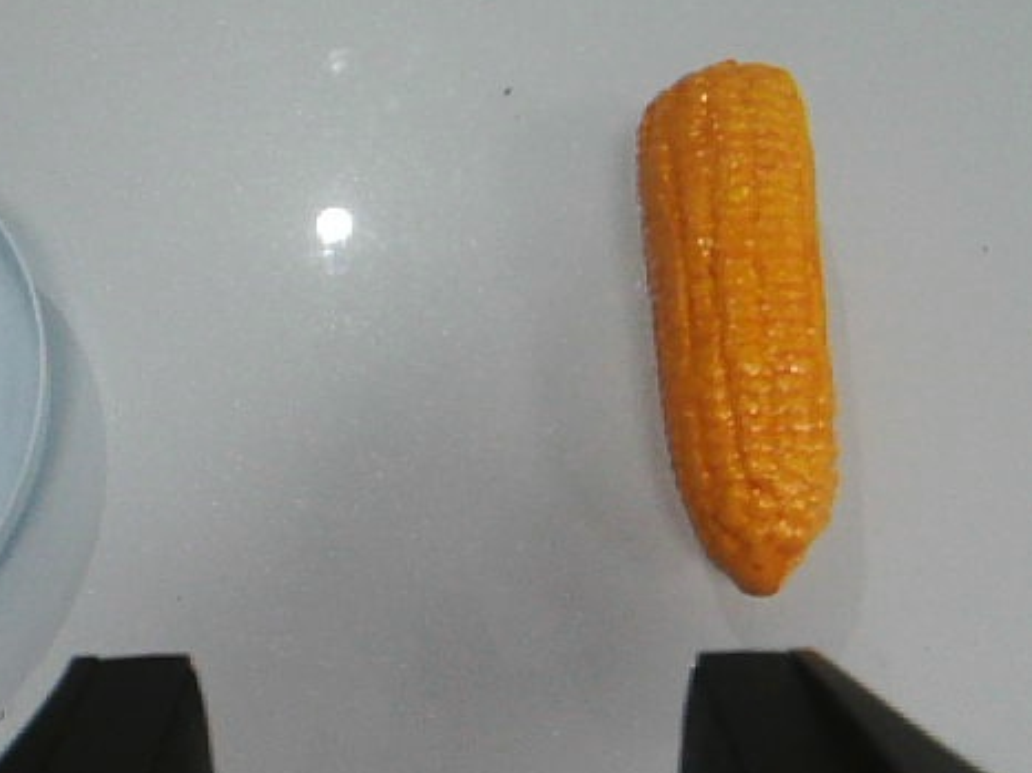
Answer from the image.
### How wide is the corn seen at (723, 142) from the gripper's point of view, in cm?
3.9 cm.

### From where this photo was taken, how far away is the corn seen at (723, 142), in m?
0.268 m.

